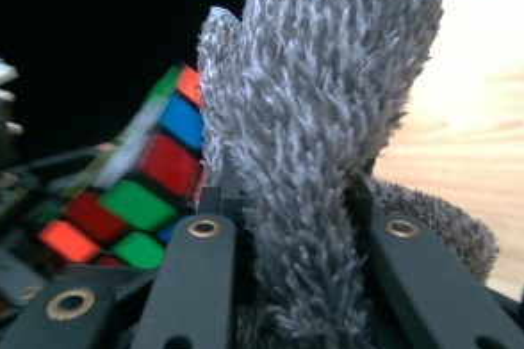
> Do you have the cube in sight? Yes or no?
Yes.
